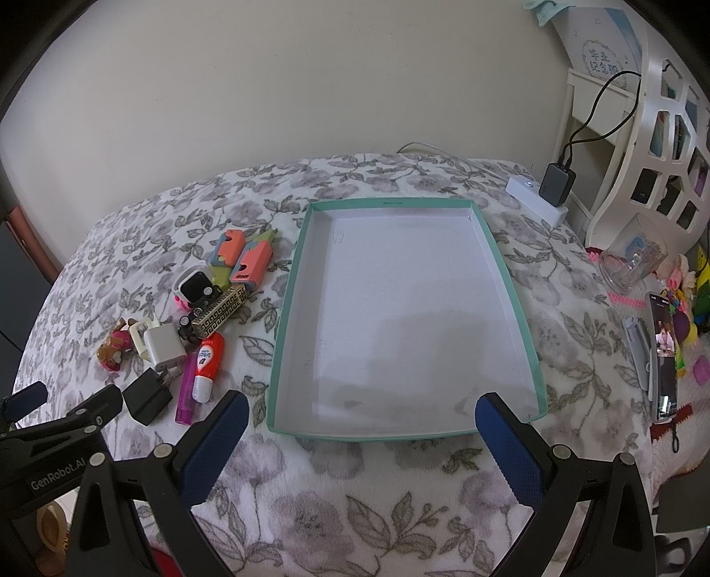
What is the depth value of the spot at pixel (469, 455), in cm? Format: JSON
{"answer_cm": 19.0}
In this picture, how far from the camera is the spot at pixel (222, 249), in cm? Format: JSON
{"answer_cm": 32.4}
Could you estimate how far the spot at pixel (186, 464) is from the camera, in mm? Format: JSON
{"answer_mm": 59}
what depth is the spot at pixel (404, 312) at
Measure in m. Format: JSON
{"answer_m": 0.271}
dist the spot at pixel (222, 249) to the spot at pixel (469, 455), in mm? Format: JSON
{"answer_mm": 365}
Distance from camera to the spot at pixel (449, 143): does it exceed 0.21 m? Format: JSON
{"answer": true}
